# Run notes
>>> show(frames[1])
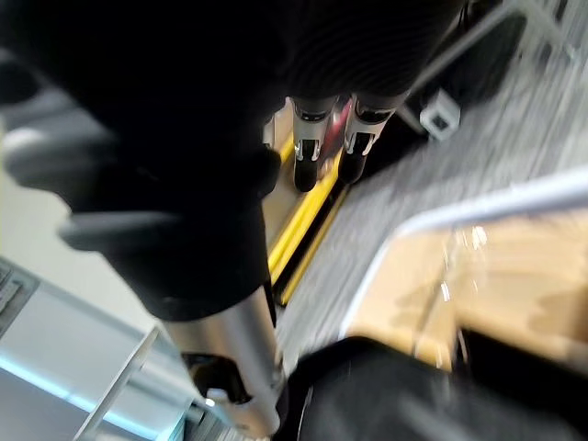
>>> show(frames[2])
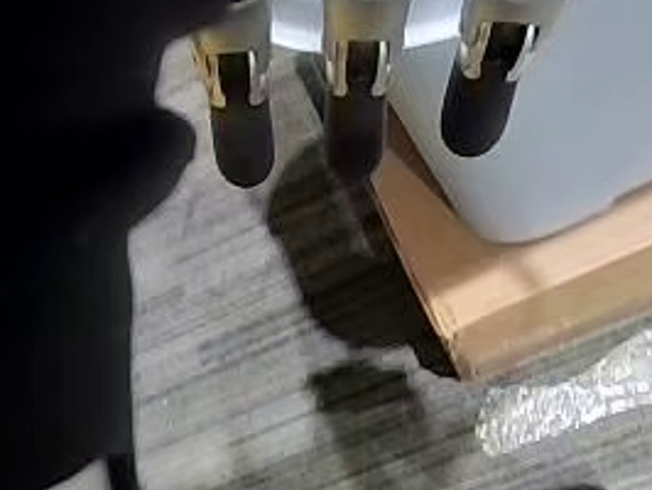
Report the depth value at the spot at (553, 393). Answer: Roughly 53.8 centimetres from the viewpoint.
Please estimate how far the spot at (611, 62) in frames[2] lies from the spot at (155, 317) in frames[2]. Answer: Best guess: 47.0 centimetres.
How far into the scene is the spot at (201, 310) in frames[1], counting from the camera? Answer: 8.6 centimetres, roughly.
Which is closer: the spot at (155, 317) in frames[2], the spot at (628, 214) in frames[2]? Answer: The spot at (628, 214) in frames[2], it seems.
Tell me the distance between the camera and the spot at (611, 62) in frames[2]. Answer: It's 25.6 centimetres away.
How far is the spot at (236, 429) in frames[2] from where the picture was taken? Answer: Looks like 58.8 centimetres.
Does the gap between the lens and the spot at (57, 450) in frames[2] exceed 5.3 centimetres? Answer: yes
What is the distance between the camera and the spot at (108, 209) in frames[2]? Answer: Close to 6.3 centimetres.
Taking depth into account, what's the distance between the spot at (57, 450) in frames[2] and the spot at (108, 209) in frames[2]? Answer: Close to 2.5 centimetres.
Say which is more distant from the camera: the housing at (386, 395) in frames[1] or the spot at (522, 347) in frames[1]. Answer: The housing at (386, 395) in frames[1] sits farther back.
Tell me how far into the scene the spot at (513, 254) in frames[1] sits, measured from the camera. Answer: 15.1 centimetres from the camera.
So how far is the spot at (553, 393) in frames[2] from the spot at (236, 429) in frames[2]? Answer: roughly 24.5 centimetres
